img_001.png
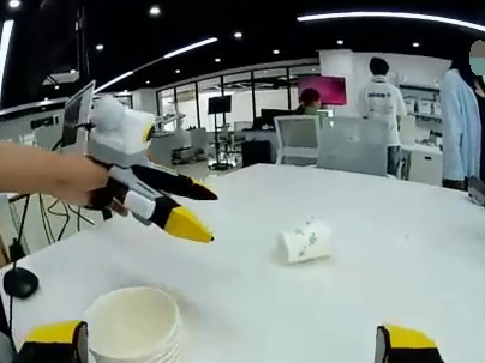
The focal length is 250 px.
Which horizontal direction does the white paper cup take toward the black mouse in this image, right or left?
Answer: Left
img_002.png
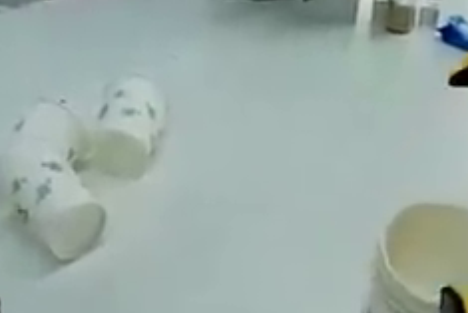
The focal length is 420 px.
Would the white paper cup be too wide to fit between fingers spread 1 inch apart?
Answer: Yes
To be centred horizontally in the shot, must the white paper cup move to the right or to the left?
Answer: Right
